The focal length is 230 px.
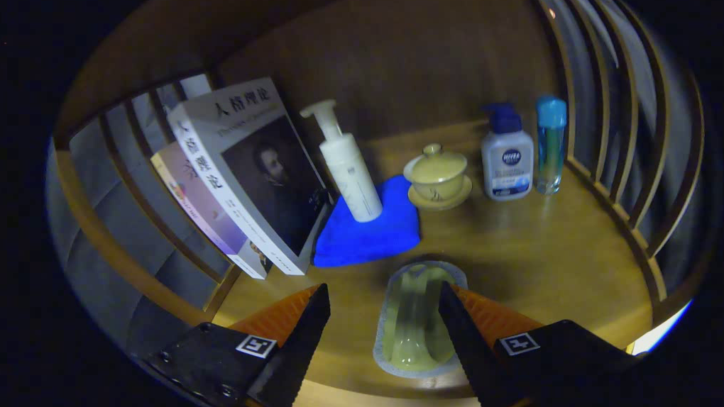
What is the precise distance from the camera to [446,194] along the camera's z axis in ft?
0.878

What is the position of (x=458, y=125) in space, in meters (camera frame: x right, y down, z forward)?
(0.133, -0.127, 0.291)

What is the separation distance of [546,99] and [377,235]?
0.265 m

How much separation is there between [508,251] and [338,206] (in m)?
0.236

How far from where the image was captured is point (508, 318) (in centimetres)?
8.3

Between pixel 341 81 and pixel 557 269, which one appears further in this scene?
pixel 341 81

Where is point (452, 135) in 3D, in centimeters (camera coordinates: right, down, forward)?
(12.8, -11.3, 30.2)

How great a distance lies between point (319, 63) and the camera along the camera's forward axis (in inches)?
10.77

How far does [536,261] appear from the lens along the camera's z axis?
0.577ft

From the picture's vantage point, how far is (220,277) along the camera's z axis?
28.9cm

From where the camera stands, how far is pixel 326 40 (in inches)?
9.70

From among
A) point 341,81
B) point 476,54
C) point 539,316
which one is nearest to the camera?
point 539,316

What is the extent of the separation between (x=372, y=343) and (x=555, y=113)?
32.0 cm

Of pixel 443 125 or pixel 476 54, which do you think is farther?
pixel 443 125

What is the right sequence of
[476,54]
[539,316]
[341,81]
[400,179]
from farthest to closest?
[400,179] → [341,81] → [476,54] → [539,316]

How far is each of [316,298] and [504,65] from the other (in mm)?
358

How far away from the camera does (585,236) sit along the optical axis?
162 mm

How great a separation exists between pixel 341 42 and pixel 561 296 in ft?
1.395

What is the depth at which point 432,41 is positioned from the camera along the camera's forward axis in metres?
0.220

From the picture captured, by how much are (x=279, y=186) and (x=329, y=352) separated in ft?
0.713

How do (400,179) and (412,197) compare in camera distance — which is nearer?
(412,197)

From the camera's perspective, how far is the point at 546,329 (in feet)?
0.189

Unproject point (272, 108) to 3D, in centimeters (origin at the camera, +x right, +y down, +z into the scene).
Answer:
(-12.4, -14.4, 27.2)
